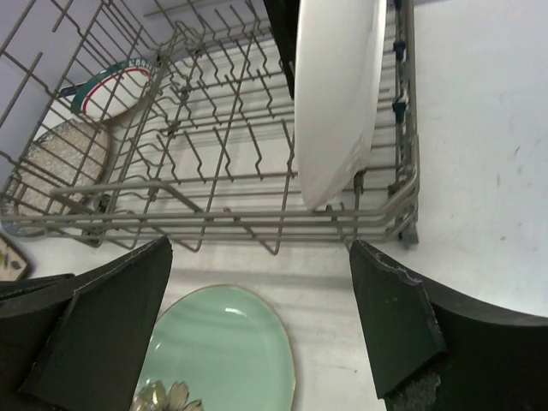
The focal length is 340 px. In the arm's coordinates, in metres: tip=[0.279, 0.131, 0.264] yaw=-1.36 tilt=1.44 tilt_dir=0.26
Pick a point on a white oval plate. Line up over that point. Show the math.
White oval plate: pixel (334, 94)
Going straight down, the gripper lands at: (354, 341)
Error right in the picture ≈ 0.043 m (measured in the arm's xy plane; from this camera angle, the point appears left of the landing spot)
Error up in the picture ≈ 0.061 m
Picture right, in the arm's axes = (cos(yaw), sin(yaw)) = (cos(-1.36), sin(-1.36)) = (0.209, -0.978)
Picture up, in the arm's axes = (-sin(yaw), cos(yaw)) = (0.978, 0.209)
Move = error right × picture right + error up × picture up = 0.043 × (0.209, -0.978) + 0.061 × (0.978, 0.209) = (0.069, -0.029) m
Goal = tip + move = (0.279, 0.131) + (0.069, -0.029) = (0.348, 0.102) m
Distance to move = √(0.069² + (-0.029)²) = 0.075 m
Lined up before moving (within 0.02 m)? 0.075 ≥ 0.02, so no
